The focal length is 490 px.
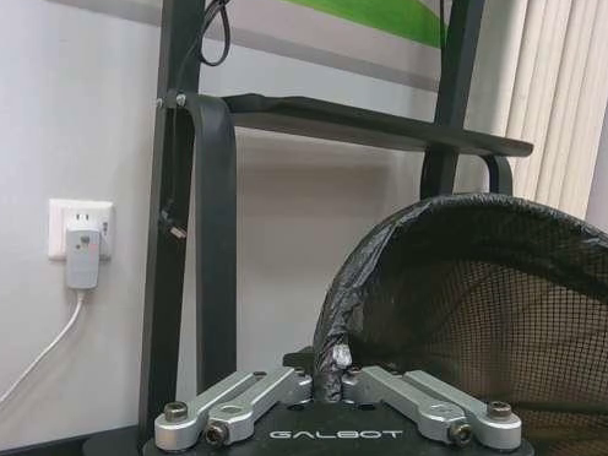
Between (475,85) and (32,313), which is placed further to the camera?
(475,85)

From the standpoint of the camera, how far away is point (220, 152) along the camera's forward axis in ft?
1.676

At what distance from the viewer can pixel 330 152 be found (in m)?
0.903

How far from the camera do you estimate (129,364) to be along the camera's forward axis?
765 millimetres

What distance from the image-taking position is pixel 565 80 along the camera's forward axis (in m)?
1.004

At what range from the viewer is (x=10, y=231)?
64.5 cm

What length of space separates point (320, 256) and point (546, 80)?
0.567m

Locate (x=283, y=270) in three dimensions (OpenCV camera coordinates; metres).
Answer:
(-0.037, 0.080, 0.894)

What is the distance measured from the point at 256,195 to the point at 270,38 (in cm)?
25.8

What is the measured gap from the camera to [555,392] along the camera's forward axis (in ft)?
0.888

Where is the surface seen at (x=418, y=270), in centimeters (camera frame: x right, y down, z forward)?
(6.5, 2.4, 27.2)

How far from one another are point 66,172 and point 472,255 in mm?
589

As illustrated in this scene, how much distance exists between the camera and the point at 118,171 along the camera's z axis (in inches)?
27.85

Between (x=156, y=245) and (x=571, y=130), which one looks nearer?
(x=156, y=245)

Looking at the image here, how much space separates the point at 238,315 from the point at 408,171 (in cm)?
46.5

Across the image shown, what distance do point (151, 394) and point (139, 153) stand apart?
1.140ft

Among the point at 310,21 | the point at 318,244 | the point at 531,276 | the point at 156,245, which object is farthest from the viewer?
the point at 318,244

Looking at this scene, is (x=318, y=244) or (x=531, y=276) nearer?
(x=531, y=276)

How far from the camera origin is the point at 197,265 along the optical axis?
0.503 meters

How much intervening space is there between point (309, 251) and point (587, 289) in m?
0.667

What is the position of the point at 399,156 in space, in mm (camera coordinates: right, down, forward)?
(195, -146, 997)

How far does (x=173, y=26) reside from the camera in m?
0.582

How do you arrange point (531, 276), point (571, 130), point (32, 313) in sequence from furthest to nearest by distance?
point (571, 130), point (32, 313), point (531, 276)
